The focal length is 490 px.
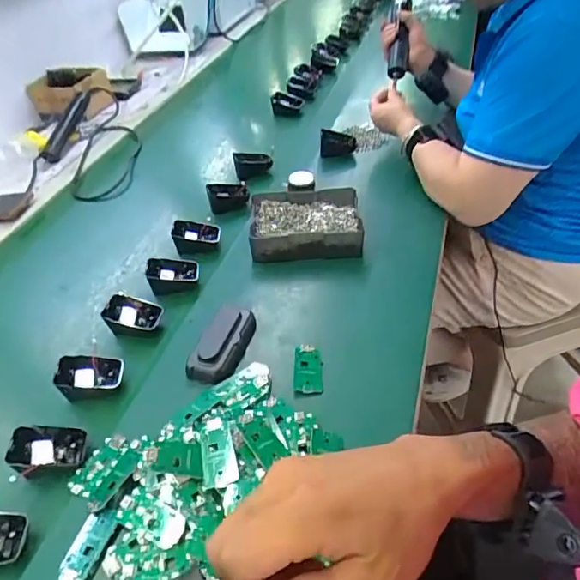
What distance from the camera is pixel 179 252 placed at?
74.0 cm

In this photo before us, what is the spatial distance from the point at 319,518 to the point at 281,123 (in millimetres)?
1002

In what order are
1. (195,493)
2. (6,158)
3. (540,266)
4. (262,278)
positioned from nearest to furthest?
1. (195,493)
2. (262,278)
3. (540,266)
4. (6,158)

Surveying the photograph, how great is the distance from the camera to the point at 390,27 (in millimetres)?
962

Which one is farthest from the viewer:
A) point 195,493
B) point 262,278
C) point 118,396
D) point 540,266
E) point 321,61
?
point 321,61

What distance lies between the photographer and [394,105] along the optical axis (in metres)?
0.90

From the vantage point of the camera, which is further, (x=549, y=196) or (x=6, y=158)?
(x=6, y=158)

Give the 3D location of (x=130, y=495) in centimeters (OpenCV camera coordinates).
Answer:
(-14.5, 18.7, 44.8)

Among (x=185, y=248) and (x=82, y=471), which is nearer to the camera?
(x=82, y=471)

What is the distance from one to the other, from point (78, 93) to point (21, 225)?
1.430 feet

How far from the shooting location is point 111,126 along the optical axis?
46.56 inches

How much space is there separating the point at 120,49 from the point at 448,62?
1.00 meters

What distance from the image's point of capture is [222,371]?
55.1 centimetres

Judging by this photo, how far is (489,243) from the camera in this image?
856 mm

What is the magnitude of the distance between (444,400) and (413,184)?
0.59m

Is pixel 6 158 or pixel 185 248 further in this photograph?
pixel 6 158

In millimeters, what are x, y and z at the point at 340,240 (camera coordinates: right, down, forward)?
(70, -69, 687)

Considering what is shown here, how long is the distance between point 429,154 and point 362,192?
119 mm

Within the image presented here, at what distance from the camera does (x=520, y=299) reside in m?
0.85

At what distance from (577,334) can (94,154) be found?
115.2 centimetres

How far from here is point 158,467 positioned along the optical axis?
0.45 m

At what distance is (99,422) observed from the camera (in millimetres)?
554

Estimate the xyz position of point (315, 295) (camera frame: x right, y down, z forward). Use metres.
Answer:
(0.034, 0.007, 0.660)
